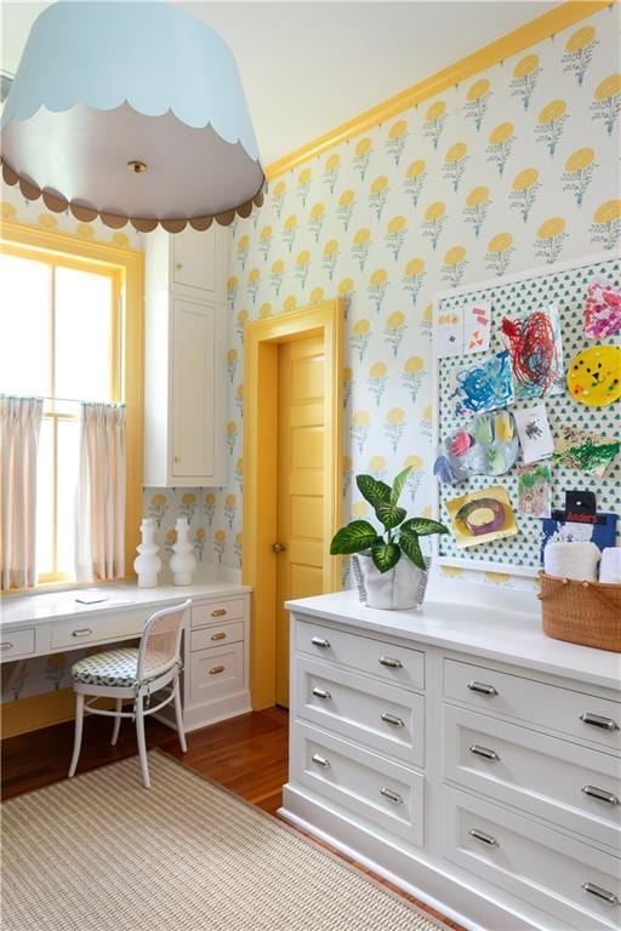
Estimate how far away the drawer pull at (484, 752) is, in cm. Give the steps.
Edges: (469, 747), (499, 759)
Physical size ≈ 9.6 cm
Size in pixels = √((499 − 469)² + (759 − 747)²) = 32 px
Focal length ≈ 620 px
Depth = focal length × physical size / size in pixels = 620 × 9.6 / 32 = 186.0 cm
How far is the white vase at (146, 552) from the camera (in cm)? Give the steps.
Edges: (148, 517), (147, 588)
Physical size ≈ 40.0 cm
Size in pixels = √((148 − 147)² + (588 − 517)²) = 71 px
Depth = focal length × physical size / size in pixels = 620 × 40.0 / 71 = 349.3 cm
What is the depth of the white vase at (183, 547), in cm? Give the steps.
Edges: (183, 517), (183, 586)
Physical size ≈ 40.0 cm
Size in pixels = 586 − 517 = 69 px
Depth = focal length × physical size / size in pixels = 620 × 40.0 / 69 = 359.4 cm
